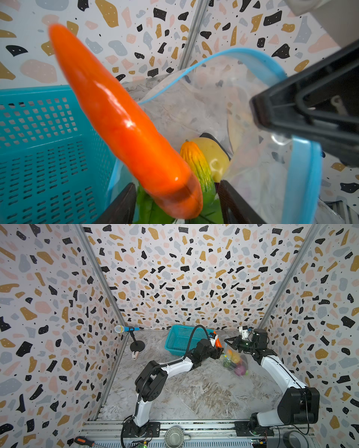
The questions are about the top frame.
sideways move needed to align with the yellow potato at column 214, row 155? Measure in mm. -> right: 69 millimeters
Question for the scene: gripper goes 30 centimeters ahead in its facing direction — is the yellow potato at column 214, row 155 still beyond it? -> no
